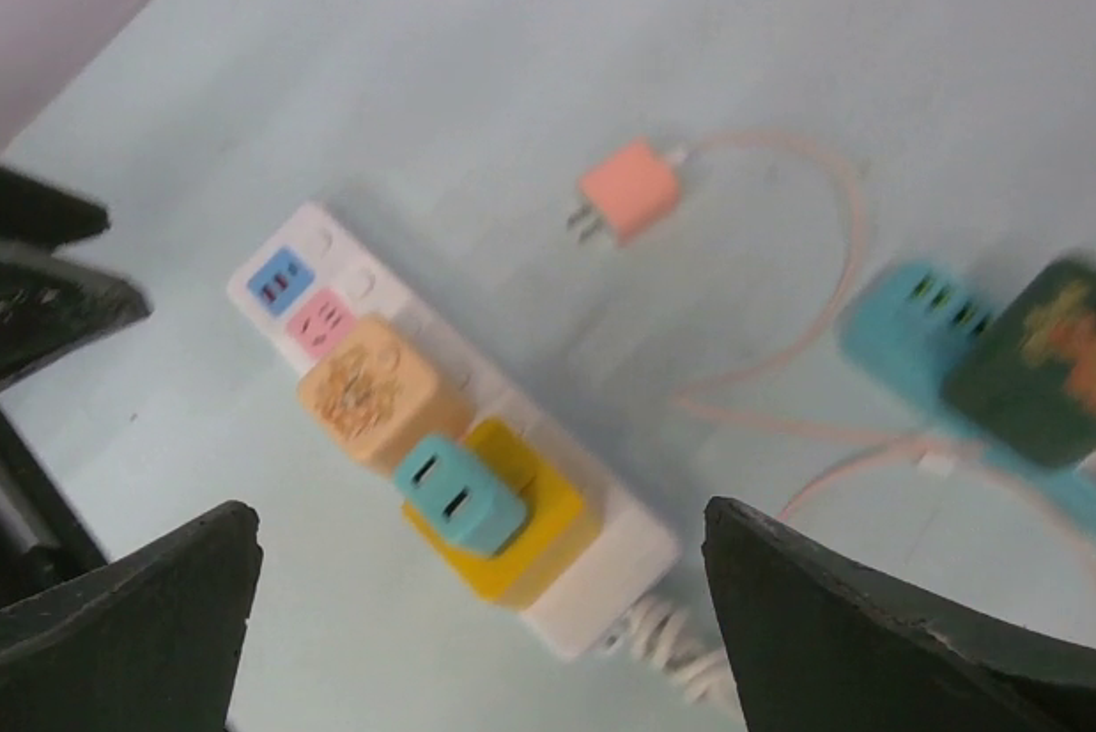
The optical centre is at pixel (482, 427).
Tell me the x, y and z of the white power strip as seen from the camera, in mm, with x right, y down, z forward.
(-77, -83, 438)
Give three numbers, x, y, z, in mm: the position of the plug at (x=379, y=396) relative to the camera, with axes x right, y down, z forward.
(-46, -14, 344)
